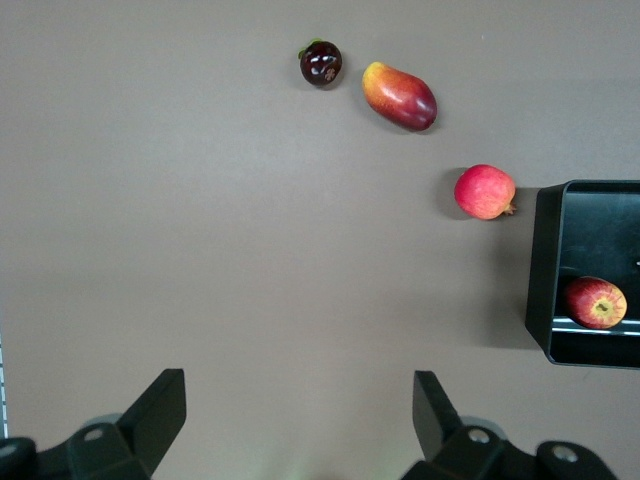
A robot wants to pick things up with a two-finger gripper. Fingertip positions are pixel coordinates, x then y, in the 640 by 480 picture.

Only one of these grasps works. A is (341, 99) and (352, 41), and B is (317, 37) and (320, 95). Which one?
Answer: B

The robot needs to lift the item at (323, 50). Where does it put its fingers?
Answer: [[297, 78], [347, 53]]

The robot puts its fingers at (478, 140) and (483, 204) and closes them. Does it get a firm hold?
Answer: No

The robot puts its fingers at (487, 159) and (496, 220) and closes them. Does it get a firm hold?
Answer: Yes

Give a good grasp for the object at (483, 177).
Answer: [[479, 223], [487, 160]]

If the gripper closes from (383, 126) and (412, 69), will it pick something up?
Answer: Yes

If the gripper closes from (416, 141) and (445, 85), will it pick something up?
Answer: No

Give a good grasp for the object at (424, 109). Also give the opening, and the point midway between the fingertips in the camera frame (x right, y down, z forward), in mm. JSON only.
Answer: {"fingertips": [[385, 127], [412, 70]], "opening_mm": 87, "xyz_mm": [109, -211, 561]}

